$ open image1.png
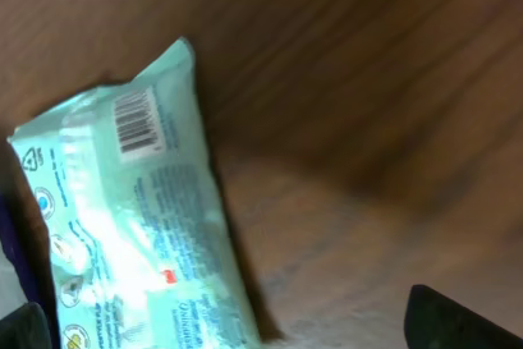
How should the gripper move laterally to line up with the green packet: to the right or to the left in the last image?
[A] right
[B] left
[B] left
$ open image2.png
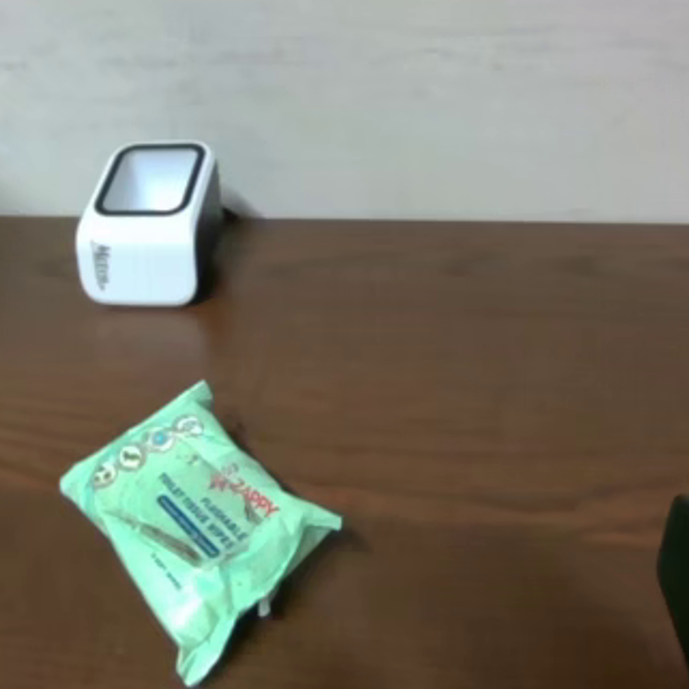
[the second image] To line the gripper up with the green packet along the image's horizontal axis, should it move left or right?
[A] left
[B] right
[A] left
